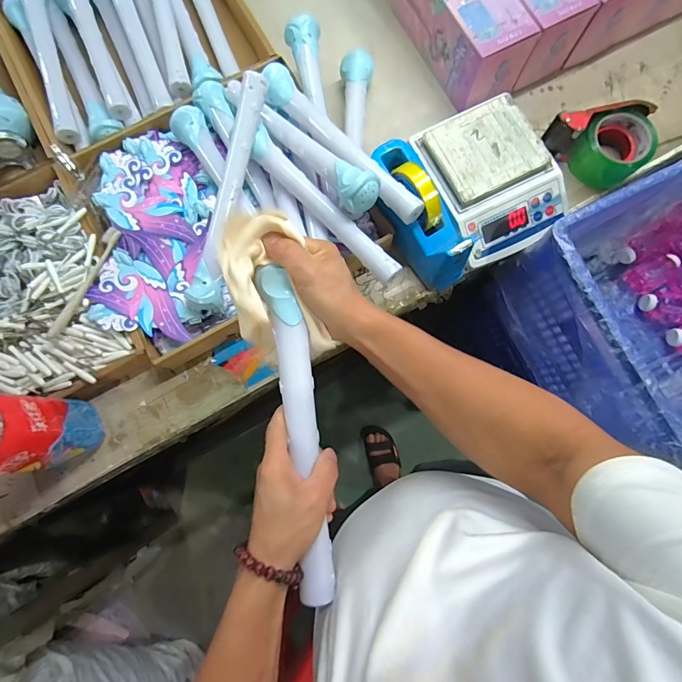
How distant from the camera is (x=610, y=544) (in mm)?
222

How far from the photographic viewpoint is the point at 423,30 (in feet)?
2.07

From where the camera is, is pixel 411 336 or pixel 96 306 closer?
pixel 411 336

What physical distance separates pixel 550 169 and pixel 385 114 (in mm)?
278

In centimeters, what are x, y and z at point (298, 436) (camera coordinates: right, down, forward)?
(-3.9, 8.7, 35.4)

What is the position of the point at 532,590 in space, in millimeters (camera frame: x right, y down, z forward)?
(118, 153, 237)

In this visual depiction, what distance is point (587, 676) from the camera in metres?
0.17

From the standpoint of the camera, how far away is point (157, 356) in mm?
543

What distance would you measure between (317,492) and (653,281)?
0.79 metres

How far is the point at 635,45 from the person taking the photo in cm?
66.4

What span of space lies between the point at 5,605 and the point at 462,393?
82.6cm

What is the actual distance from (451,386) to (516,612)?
0.16m

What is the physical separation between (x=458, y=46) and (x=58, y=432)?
0.76 meters

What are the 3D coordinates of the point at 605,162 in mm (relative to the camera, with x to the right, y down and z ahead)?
(398, -269, 582)

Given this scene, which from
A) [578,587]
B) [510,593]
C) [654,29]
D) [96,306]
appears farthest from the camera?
[654,29]

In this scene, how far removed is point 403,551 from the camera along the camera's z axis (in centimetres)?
32.1

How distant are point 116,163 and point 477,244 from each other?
55.5cm

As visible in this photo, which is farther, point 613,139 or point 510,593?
point 613,139

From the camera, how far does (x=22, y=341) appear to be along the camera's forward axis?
0.55 meters

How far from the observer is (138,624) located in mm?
1110

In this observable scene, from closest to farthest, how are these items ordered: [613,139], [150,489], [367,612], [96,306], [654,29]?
[367,612] → [96,306] → [613,139] → [654,29] → [150,489]

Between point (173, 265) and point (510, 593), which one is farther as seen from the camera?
point (173, 265)

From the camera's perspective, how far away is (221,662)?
0.29 metres
